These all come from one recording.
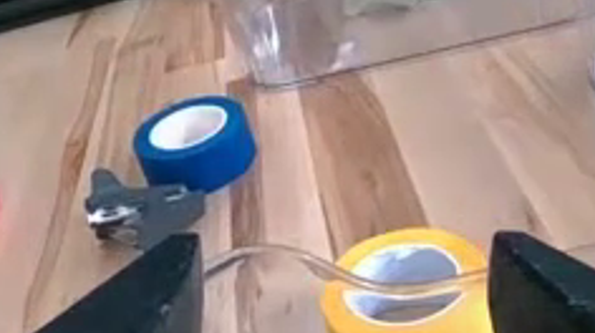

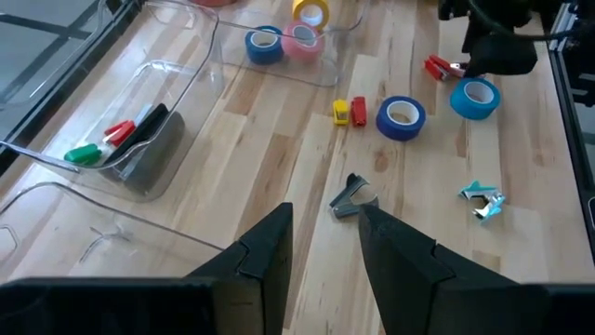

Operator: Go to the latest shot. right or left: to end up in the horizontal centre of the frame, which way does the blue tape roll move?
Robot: Left.
